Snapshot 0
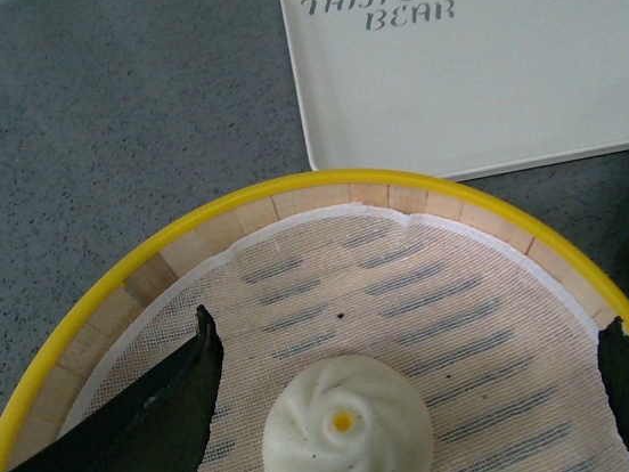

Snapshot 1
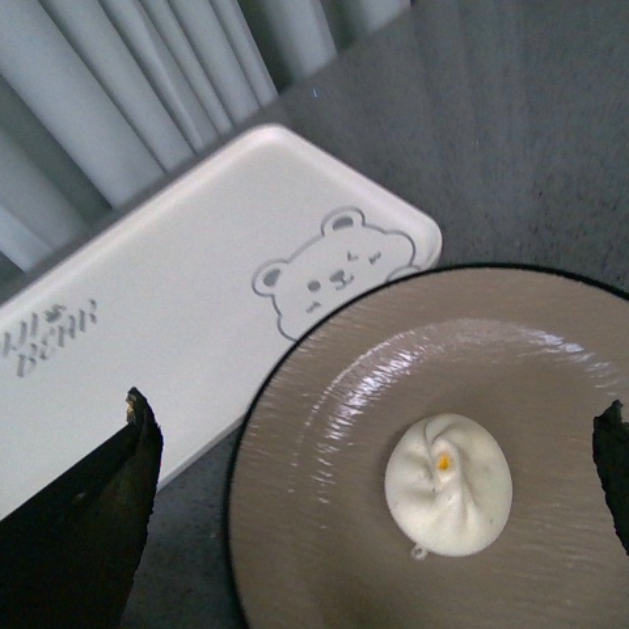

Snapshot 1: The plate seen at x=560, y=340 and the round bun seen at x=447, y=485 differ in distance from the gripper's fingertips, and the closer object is the round bun.
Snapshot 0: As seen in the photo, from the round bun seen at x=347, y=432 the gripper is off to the right.
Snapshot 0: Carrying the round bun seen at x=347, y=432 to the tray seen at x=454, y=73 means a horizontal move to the right in the frame.
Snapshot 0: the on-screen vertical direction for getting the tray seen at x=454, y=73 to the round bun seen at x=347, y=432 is down
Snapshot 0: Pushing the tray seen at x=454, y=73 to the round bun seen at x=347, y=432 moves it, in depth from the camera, closer
